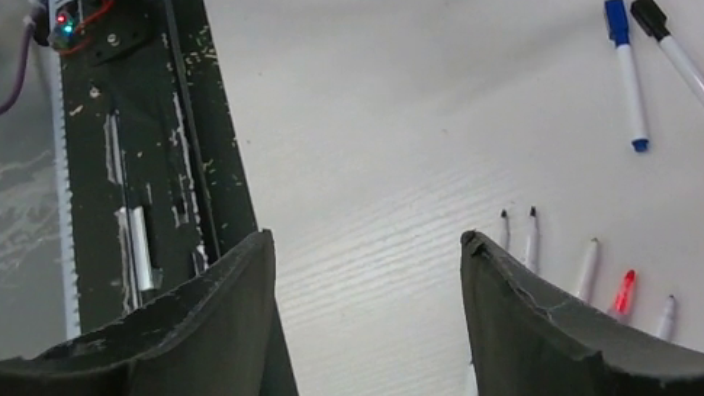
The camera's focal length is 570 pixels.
(1) How far should the end effector advance along its axis to be level with the blue cap near 614,7 (inches)? Just the number.
Solution: 9.3
(2) From the jaws, how far left or right is the black cap near 646,12 (inches)? Just the number. Use signs: + is right.
Solution: 7.0
(3) Please estimate how far the black cap near 646,12 lies ahead of the gripper tips along its pointing axis. Give it in inches. Just the number.
Solution: 9.0
(4) How much lateral travel brings the tool tip in line with the blue cap near 614,7 (inches)? Just the number. Count right as positive.
Solution: 6.3
